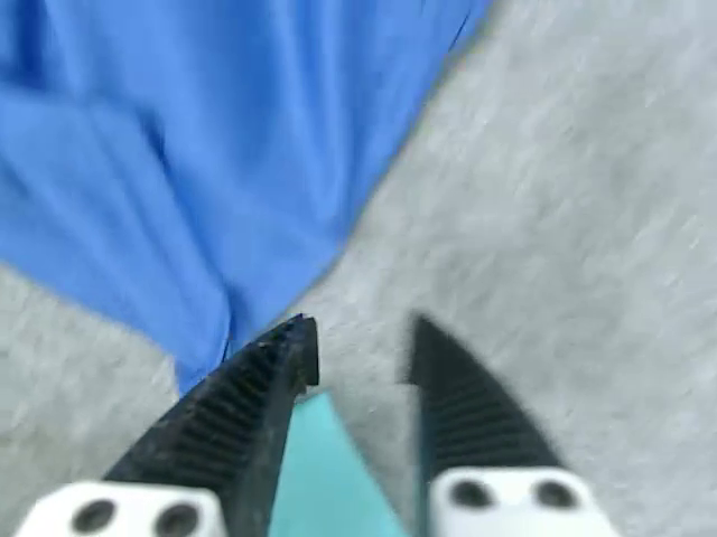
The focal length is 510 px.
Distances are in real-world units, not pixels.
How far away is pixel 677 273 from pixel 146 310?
23.8cm

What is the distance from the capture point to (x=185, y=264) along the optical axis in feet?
0.617

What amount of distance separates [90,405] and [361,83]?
160 millimetres

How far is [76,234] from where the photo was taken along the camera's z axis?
0.580 feet

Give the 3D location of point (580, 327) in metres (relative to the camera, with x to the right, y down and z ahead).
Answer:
(0.108, 0.031, 0.241)

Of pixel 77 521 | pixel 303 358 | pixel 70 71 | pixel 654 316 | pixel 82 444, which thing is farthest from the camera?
pixel 654 316

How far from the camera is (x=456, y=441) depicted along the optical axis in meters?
0.088

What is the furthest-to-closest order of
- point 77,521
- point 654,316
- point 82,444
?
point 654,316
point 82,444
point 77,521

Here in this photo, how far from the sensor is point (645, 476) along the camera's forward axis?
0.954 ft

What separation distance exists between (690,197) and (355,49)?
167 mm

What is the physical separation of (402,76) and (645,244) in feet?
0.457

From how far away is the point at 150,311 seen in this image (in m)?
0.191

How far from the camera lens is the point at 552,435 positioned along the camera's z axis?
0.855 ft

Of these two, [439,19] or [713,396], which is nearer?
[439,19]

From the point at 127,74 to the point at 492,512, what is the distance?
16.2 centimetres

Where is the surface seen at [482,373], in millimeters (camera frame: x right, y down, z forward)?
(27, 24, 107)

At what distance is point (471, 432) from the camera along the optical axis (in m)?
0.090

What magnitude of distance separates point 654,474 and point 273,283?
0.252 meters

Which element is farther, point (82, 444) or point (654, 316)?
point (654, 316)

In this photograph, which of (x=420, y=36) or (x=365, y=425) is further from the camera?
(x=365, y=425)

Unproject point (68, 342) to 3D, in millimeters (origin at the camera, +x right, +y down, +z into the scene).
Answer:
(-104, 30, 188)

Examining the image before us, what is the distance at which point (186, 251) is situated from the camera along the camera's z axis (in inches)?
7.35

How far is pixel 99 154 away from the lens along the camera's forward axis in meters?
0.171
